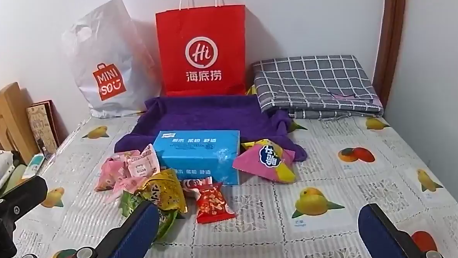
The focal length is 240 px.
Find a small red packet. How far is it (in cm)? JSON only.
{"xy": [214, 208], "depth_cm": 32.2}
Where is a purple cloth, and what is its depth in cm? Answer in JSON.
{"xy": [181, 112], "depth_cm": 60.1}
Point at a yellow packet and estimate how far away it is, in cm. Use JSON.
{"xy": [162, 189], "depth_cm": 29.8}
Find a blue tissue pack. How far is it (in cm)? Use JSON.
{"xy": [196, 154], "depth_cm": 36.5}
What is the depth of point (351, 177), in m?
0.40
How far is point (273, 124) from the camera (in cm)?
52.9
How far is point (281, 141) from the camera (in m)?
0.44
